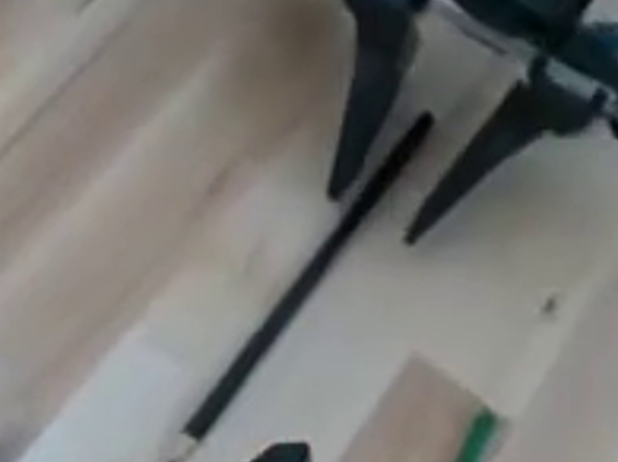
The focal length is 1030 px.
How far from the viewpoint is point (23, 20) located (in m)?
0.405

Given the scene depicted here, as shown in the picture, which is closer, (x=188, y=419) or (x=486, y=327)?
(x=188, y=419)

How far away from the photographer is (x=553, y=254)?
408mm

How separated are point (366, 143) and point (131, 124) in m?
0.089

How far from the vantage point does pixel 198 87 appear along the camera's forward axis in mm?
408

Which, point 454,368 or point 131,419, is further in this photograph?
point 454,368

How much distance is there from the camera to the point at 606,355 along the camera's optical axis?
0.396 m

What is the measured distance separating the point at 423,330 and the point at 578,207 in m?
0.089

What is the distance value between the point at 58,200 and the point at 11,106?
42 millimetres

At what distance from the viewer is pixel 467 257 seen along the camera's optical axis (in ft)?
1.315

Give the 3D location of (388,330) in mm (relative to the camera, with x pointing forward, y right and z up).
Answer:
(384, 30, -38)

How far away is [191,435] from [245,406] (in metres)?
0.022

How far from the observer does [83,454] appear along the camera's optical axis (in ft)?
1.141

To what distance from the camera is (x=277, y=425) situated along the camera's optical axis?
363 millimetres

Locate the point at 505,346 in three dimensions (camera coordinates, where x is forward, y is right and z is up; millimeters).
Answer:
(390, 76, -45)

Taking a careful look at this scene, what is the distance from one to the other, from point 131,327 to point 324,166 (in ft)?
0.323

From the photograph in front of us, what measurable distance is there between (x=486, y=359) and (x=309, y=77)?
0.133 meters

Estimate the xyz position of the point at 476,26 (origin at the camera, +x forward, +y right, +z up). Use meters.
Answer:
(0.360, 0.059, 0.070)

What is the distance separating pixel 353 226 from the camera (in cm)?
39.5

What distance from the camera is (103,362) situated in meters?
0.361

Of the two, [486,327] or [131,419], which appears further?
[486,327]
